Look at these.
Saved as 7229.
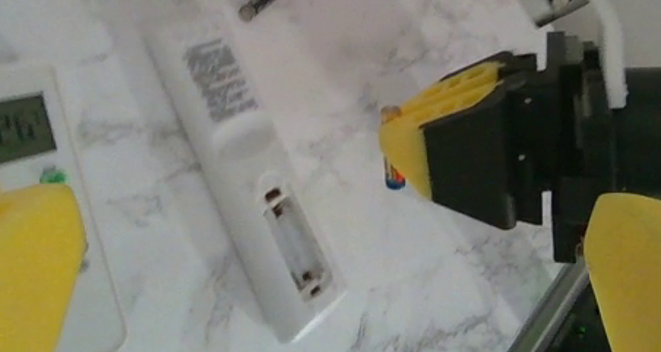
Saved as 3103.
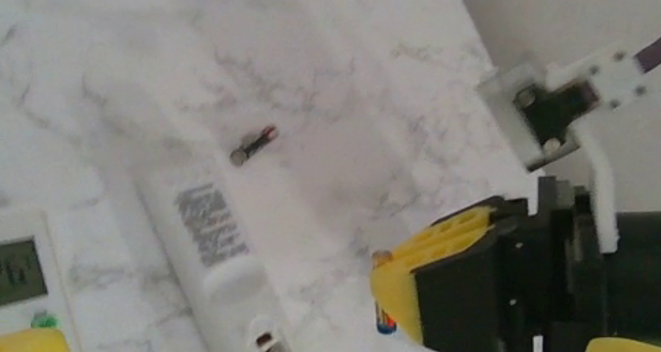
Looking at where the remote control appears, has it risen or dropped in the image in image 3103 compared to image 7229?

dropped

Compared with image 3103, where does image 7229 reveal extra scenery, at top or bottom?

bottom

